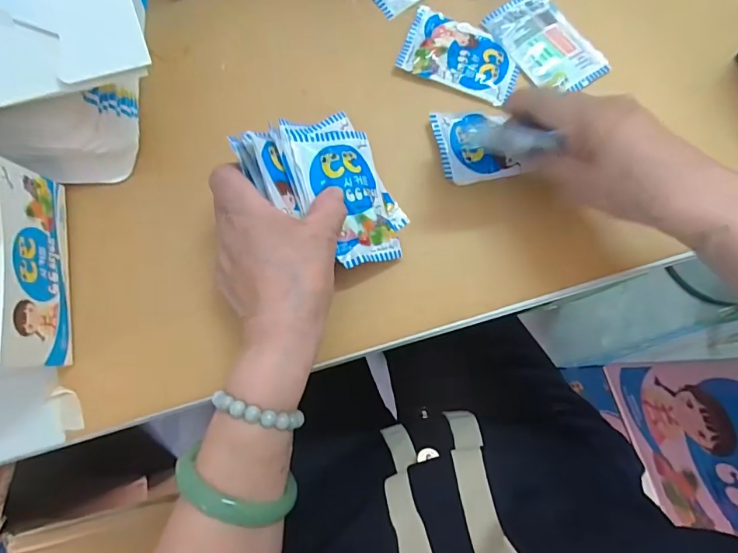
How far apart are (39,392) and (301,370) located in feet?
0.676

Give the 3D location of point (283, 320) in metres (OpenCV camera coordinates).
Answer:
(-0.051, 0.026, 0.269)

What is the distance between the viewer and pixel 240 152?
0.300 m

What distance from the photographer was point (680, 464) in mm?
629

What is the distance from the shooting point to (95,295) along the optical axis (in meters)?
0.356

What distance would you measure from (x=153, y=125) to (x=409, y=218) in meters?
0.225

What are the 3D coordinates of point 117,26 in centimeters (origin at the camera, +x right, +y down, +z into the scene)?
(-16.4, -16.3, 29.4)

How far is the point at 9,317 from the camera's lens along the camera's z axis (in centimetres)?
27.8

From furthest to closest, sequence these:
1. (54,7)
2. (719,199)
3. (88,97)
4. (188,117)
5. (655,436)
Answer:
(655,436)
(188,117)
(88,97)
(54,7)
(719,199)

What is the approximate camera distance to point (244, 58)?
1.326ft

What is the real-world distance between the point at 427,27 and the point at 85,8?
0.866 feet

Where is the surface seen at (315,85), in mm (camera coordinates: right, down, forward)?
(-48, -172, 407)

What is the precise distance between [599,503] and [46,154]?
44.3cm

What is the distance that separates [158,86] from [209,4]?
9.9cm

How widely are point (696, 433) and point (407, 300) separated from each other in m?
0.485

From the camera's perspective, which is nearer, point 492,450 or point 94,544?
point 492,450

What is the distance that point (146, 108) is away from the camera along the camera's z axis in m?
0.372

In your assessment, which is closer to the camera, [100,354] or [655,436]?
[100,354]

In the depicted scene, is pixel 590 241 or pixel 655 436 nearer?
pixel 590 241

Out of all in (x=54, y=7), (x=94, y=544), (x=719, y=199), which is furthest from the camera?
(x=94, y=544)

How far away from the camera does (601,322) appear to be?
978 millimetres

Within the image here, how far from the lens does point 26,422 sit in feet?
1.075

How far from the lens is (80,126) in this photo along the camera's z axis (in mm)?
335
